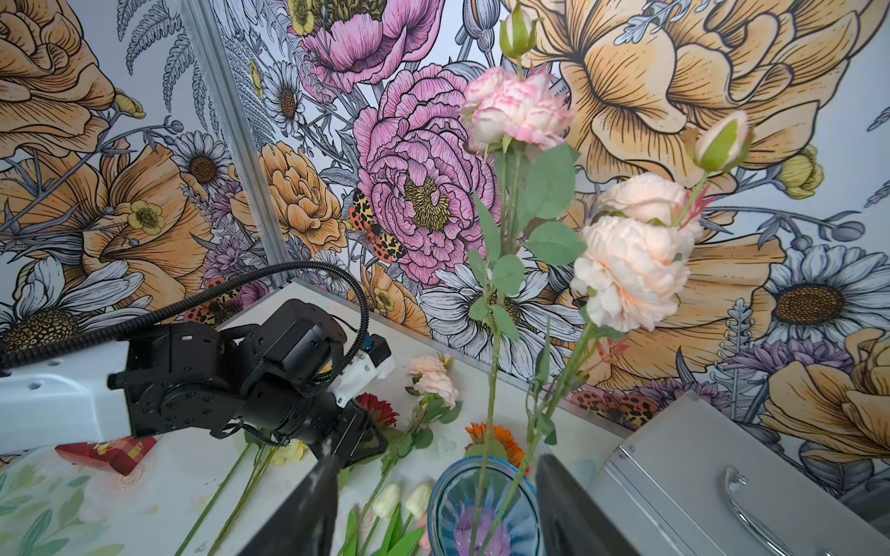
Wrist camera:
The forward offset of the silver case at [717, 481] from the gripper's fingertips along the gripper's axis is 0.157 meters.
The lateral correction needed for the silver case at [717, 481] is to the right.
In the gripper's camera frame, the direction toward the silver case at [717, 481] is down.
